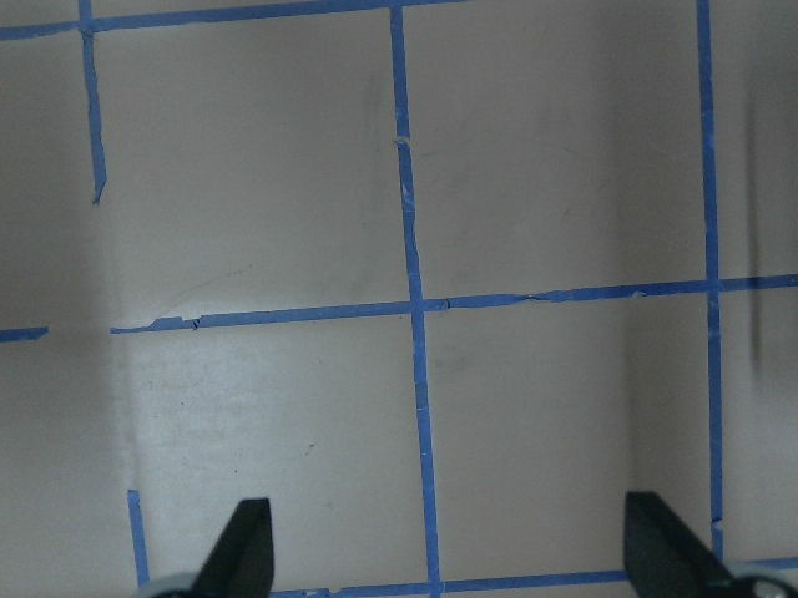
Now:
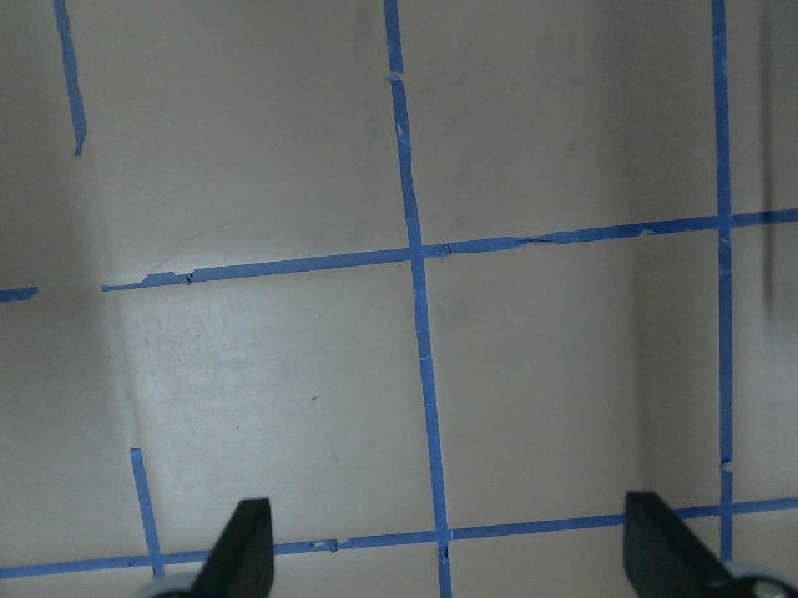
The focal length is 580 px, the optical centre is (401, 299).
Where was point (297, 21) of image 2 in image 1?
[311, 87]
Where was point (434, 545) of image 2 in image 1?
[426, 595]
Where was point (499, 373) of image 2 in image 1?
[494, 425]
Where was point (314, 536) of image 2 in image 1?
[307, 585]
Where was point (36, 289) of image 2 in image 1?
[46, 329]
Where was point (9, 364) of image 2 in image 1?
[14, 402]
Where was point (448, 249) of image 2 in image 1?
[447, 304]
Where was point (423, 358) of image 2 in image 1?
[420, 408]
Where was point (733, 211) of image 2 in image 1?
[721, 276]
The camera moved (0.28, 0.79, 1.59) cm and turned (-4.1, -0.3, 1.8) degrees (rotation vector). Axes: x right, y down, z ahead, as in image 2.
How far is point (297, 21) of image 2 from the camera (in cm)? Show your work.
Same point in image 1: (311, 87)
Lens distortion: small
With the camera's turn undone = (311, 87) rotated by (4.1, 0.3, -1.8) degrees = (304, 42)
Parallax in y = 42 - 21 = 21 px
Pixels from centre = 42 - 299 = -257 px
Depth = (focal length × move down - pixels from centre × move ahead) / parallax = (580 × 0.79 - (-257) × 1.59) / 21 = (458.2 - (-408.63)) / 21 = 866.83 / 21 = 41.3 cm
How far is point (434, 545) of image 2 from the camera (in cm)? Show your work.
Same point in image 1: (426, 595)
Lens distortion: small
With the camera's turn undone = (426, 595) rotated by (4.1, 0.3, -1.8) degrees = (437, 544)
Parallax in x = 437 - 434 = 3 px, too small to triangulate
Depth by eye ≈ 48.6 cm
